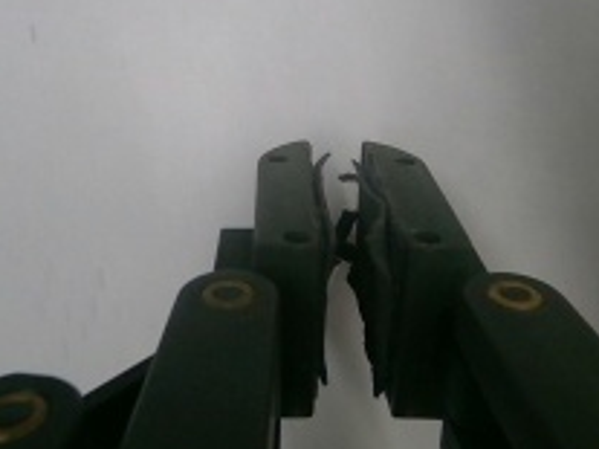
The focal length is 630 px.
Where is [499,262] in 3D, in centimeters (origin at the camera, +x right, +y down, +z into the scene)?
(3.7, 0.7, 12.0)

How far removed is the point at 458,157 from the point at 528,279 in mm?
47

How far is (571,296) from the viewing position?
0.119 metres

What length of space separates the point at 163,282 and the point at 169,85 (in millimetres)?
39

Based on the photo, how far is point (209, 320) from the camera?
0.070 m

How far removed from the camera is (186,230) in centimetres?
12.3

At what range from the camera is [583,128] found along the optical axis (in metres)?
0.120

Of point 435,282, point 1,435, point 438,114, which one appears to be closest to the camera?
point 1,435

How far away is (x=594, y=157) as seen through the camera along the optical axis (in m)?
0.120

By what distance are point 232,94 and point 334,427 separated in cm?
6.7

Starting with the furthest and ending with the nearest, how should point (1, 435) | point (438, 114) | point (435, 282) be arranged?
point (438, 114) > point (435, 282) > point (1, 435)

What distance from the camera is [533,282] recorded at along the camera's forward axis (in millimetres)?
78

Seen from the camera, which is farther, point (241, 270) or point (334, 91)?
point (334, 91)

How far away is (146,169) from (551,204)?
0.079 m

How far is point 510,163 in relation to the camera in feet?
0.396

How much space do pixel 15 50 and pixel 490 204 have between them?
0.332 ft

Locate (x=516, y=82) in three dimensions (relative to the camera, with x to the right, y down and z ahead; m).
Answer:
(0.042, -0.028, 0.121)

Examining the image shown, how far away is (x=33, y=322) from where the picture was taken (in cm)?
12.3

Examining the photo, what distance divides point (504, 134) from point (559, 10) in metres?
0.027

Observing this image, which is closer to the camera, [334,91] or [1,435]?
[1,435]

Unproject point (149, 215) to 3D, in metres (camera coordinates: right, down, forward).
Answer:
(-0.030, -0.002, 0.124)

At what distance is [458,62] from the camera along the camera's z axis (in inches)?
4.82
